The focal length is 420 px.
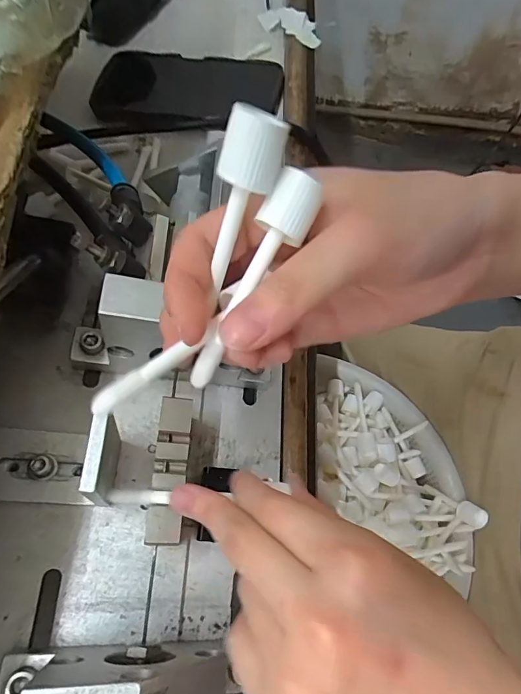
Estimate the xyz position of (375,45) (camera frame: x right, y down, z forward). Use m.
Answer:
(0.318, -0.808, 1.231)

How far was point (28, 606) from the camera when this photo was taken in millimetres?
190

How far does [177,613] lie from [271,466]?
0.292 ft

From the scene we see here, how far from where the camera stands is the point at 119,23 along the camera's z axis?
491 millimetres

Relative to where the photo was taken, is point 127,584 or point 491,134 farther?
point 491,134

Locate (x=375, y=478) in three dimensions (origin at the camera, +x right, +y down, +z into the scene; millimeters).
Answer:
(111, 129, 394)

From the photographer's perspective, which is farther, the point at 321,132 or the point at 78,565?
the point at 321,132

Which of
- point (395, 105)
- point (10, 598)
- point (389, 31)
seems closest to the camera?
point (10, 598)

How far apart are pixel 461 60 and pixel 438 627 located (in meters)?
1.45

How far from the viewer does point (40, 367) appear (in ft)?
0.79

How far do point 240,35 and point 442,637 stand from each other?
21.40 inches

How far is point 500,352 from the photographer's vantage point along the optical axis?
1.340 ft

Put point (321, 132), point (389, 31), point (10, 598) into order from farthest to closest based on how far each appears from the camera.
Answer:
point (321, 132) > point (389, 31) > point (10, 598)

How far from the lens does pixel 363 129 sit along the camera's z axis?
1.46 meters

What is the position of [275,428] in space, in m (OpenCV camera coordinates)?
(0.009, 0.051, 0.254)

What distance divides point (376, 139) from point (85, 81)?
1207mm

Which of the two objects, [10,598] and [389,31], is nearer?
[10,598]

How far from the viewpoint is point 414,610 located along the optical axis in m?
0.12

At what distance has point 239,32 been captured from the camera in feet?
1.57

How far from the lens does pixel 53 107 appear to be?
19.39 inches

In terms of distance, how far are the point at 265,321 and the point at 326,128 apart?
1.55 meters

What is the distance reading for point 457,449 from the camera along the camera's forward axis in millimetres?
401

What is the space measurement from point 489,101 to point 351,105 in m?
0.41
